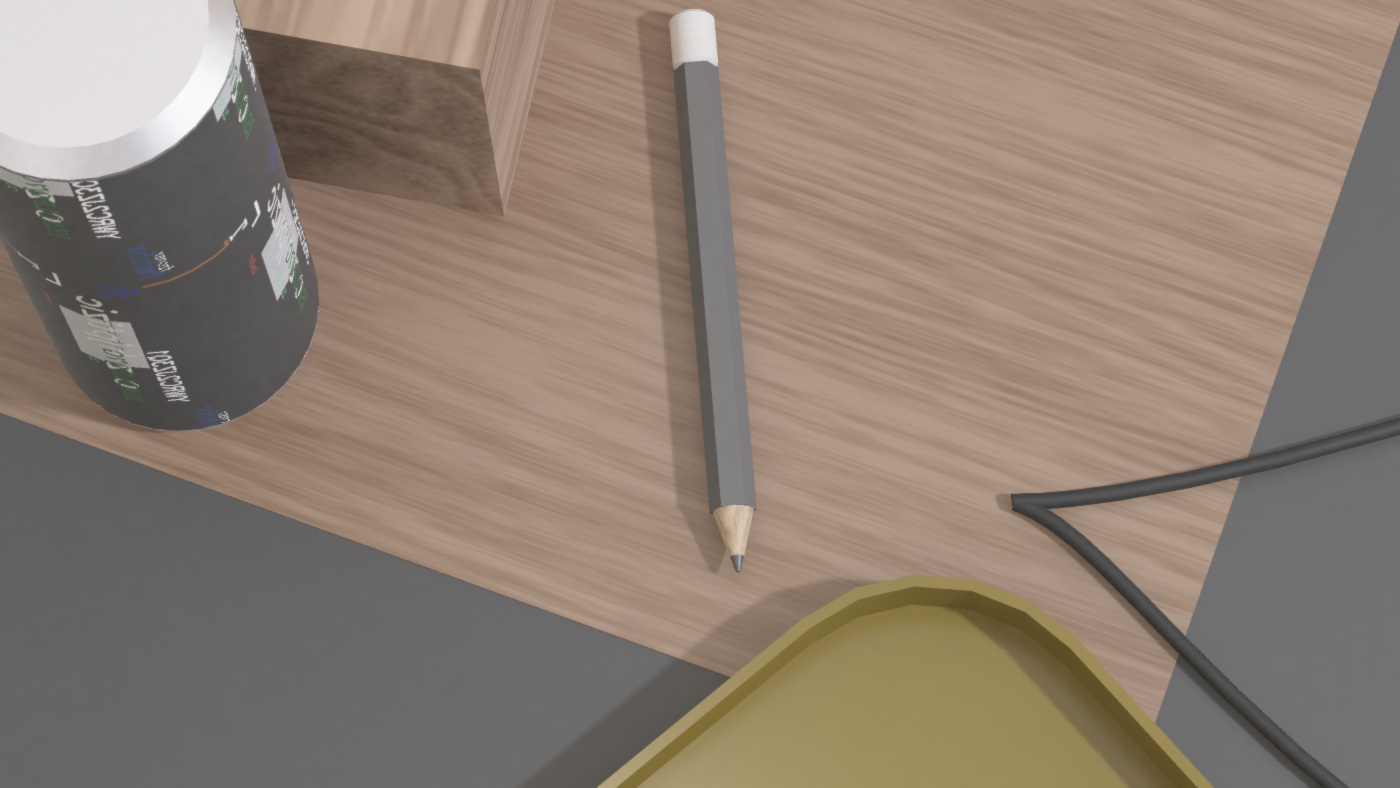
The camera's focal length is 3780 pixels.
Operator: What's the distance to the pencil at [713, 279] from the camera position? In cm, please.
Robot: ~74.3cm
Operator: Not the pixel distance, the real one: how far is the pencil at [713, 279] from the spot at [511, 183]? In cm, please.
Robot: ~4.8cm
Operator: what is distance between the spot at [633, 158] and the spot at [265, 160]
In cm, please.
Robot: ~11.3cm
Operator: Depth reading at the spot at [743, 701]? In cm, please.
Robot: ~72.0cm
